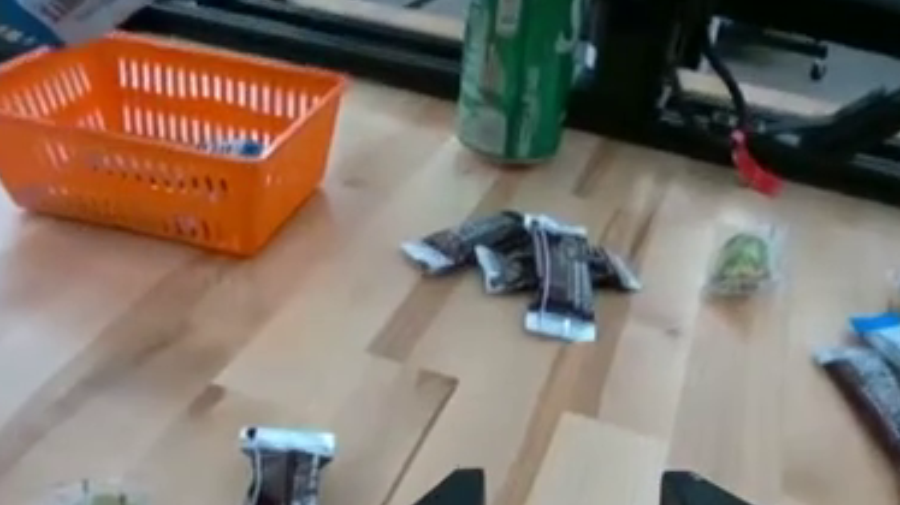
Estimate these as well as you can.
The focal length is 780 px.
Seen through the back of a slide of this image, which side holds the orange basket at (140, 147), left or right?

right

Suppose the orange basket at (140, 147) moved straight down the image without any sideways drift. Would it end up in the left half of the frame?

yes

